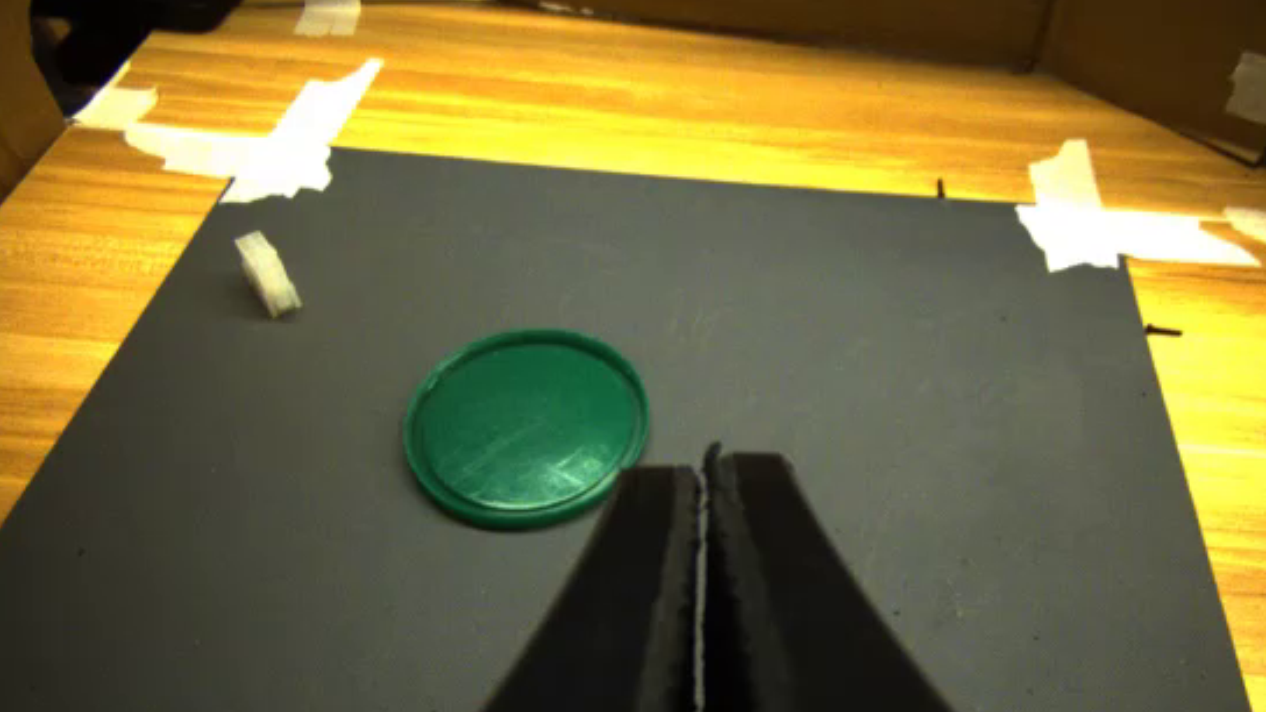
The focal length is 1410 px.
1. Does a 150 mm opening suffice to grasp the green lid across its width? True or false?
True.
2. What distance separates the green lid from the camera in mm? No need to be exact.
About 428 mm.
